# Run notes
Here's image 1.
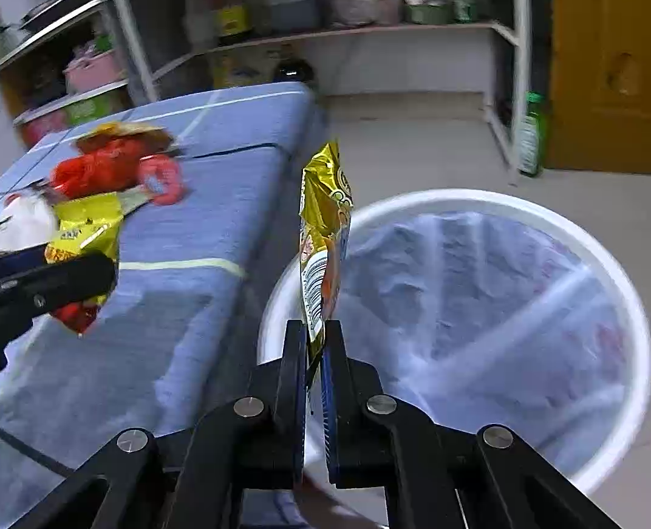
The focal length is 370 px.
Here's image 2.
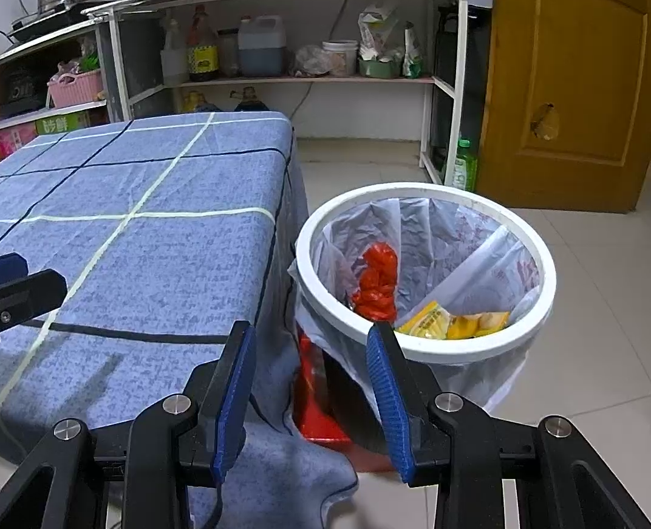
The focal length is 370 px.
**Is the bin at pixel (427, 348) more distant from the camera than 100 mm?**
yes

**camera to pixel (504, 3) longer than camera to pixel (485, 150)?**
no

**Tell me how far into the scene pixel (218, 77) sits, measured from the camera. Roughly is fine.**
around 1168 mm

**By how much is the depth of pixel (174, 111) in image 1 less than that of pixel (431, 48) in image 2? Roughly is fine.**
674 mm

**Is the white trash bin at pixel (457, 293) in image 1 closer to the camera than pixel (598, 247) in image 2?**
yes

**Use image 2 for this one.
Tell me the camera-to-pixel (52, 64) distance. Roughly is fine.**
around 929 mm

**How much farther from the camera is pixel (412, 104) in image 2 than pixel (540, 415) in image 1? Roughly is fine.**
1105 mm

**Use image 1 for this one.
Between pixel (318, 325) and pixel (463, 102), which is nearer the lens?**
pixel (318, 325)

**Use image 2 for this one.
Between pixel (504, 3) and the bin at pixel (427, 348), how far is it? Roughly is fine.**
around 1076 mm

